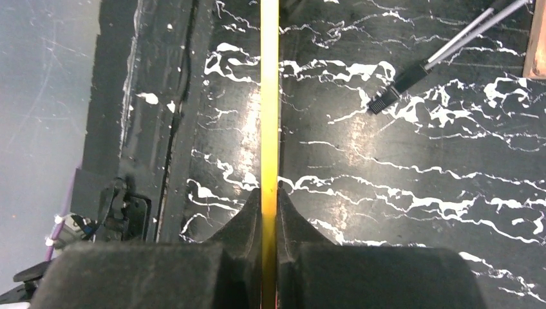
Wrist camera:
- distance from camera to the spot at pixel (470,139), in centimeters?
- The camera sees the spot at pixel (470,139) at a depth of 29.7 cm.
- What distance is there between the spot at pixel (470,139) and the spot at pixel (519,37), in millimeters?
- The segment joining the spot at pixel (470,139) and the spot at pixel (519,37) has a length of 110 mm.
